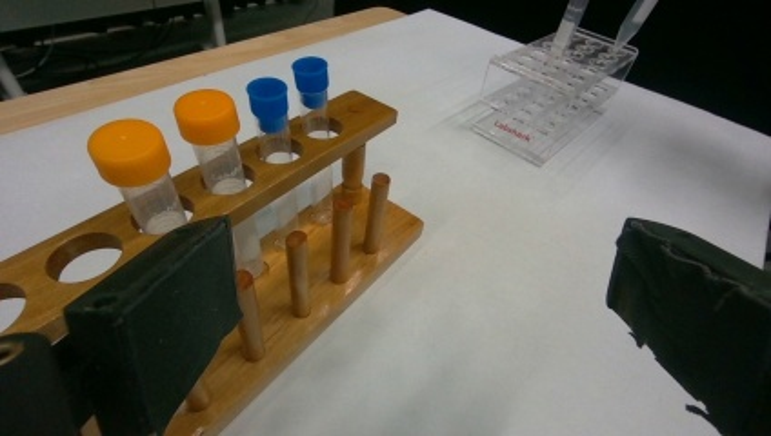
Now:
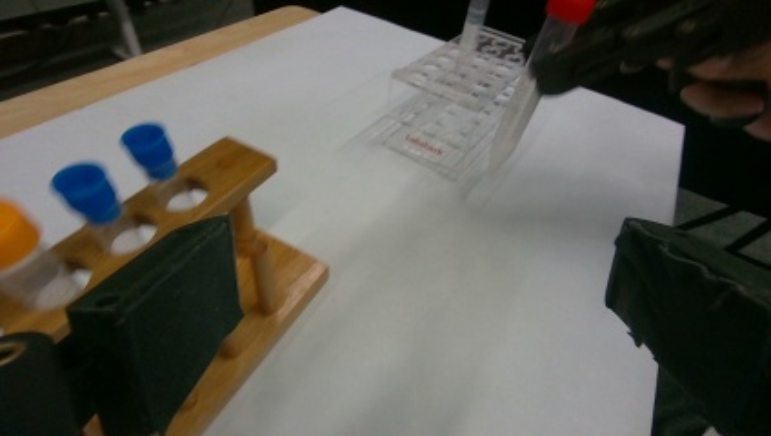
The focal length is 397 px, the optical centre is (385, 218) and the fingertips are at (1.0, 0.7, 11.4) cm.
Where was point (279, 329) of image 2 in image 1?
[378, 269]
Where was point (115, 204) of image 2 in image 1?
[285, 117]
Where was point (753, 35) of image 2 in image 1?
out of view
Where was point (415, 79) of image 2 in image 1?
[513, 66]
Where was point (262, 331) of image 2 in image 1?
[366, 266]
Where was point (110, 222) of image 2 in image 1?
[278, 132]
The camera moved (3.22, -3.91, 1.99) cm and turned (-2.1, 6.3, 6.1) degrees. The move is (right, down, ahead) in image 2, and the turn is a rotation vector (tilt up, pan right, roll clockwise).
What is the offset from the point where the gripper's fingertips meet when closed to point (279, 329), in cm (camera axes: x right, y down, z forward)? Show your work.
Match in image 1: (378, 269)
Lens distortion: small
Without the rotation = (378, 269) rotated by (2.1, -6.3, -6.1) degrees = (339, 257)
Disparity in y = 257 - 329 = -72 px
Pixels from centre = 257 - 218 = 39 px
Depth = (focal length · move down - pixels from centre · move ahead) / disparity = (397 · (-3.91) - 39 · 1.99) / (-72) = (-1552.27 - 77.61) / (-72) = -1629.88 / (-72) = 22.6 cm
Right of the camera = (x - centre x) · depth / focal length = (279 - 385) · 22.6 / 397 = -6.0 cm
Down from the camera = (y - centre y) · depth / focal length = (329 - 218) · 22.6 / 397 = 6.3 cm
Offset = (right, down, depth) - fingertips = (-6.0, 6.3, 22.6) - (1.0, 0.7, 11.4) = (-7.0, 5.6, 11.2) cm
Between the fingers? no
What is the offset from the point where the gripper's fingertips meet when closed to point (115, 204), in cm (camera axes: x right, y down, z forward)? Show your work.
Match in image 1: (285, 117)
Lens distortion: small
Without the rotation = (285, 117) rotated by (2.1, -6.3, -6.1) degrees = (224, 112)
Disparity in x = 224 - 115 = 109 px
Pixels from centre = 224 - 385 = -161 px
Depth = (focal length · move right - pixels from centre · move ahead) / disparity = (397 · 3.22 - (-161) · 1.99) / 109 = (1278.34 - (-320.39)) / 109 = 1598.73 / 109 = 14.7 cm
Right of the camera = (x - centre x) · depth / focal length = (115 - 385) · 14.7 / 397 = -10.0 cm
Down from the camera = (y - centre y) · depth / focal length = (204 - 218) · 14.7 / 397 = -0.5 cm
Offset = (right, down, depth) - fingertips = (-10.0, -0.5, 14.7) - (1.0, 0.7, 11.4) = (-11.0, -1.2, 3.3) cm
Between the fingers? no
